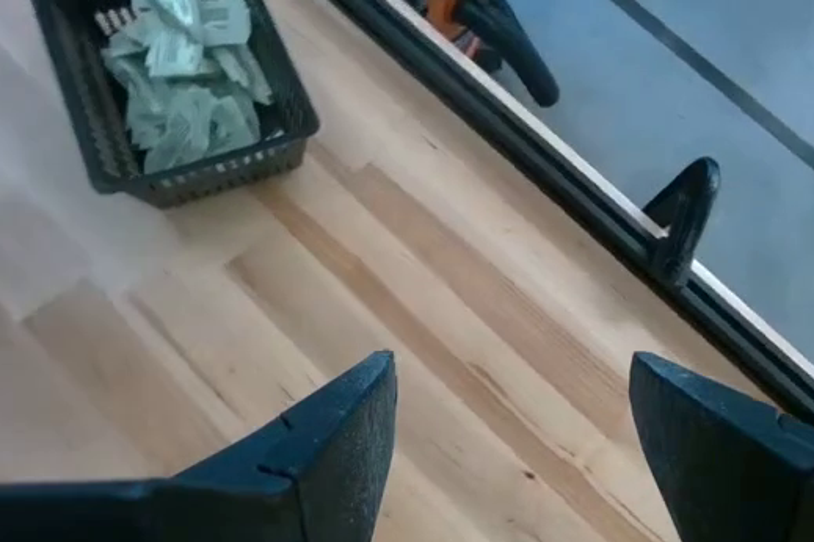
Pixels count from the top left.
Find the left/right offset of the basket at (198, 173) relative to the tips of the gripper. Use inches. Tell me briefly.
=> 6.0 in left.
Along the gripper's forward direction, how far do the fingertips have left to the basket at (198, 173)? Use inches. Tell me briefly.
=> The basket at (198, 173): 6.6 in.
Where does the basket at (198, 173) lie vertically with respect to the gripper's line of approach, according to the wrist camera? Use inches. Tell me briefly.
=> Moving 0.7 in up aligns it.
